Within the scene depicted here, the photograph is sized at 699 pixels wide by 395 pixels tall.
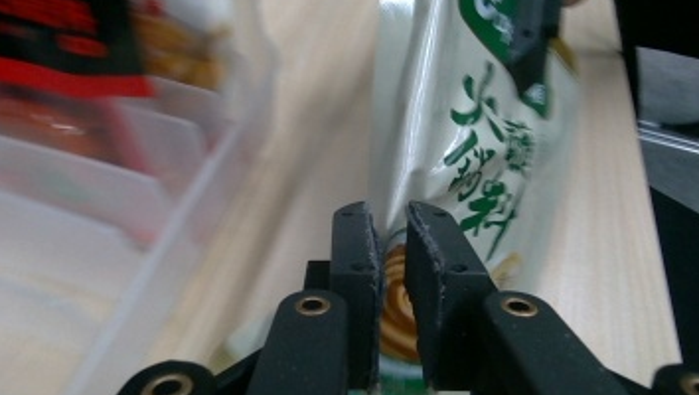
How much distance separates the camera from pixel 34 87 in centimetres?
15.6

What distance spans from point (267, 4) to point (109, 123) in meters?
0.223

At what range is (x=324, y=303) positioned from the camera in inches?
2.85

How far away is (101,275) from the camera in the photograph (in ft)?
0.639

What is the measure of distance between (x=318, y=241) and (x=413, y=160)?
11.1 centimetres

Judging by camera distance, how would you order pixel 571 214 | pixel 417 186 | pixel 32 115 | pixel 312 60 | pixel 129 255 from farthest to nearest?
pixel 312 60
pixel 571 214
pixel 129 255
pixel 32 115
pixel 417 186

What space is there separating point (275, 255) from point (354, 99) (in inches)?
4.95

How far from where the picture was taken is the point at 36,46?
142mm

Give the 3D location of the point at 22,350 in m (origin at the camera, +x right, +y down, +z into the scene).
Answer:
(-0.134, 0.063, 0.173)

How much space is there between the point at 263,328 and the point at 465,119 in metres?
0.123

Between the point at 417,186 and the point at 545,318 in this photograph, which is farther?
the point at 417,186

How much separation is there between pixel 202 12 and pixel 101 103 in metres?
0.054

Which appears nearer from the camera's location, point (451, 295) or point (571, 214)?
point (451, 295)

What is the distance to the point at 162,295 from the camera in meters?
0.168

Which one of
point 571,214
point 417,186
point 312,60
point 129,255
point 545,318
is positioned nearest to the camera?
point 545,318

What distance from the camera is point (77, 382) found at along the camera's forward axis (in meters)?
0.120

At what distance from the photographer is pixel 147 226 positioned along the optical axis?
192 mm

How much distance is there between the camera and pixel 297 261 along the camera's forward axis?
207 mm

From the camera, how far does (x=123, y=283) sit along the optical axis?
0.194m

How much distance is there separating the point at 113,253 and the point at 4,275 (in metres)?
0.046

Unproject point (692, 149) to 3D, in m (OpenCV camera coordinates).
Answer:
(0.979, -0.138, 1.216)

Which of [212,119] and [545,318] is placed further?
[212,119]

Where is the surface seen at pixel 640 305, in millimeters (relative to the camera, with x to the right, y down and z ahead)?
(139, 52, 201)
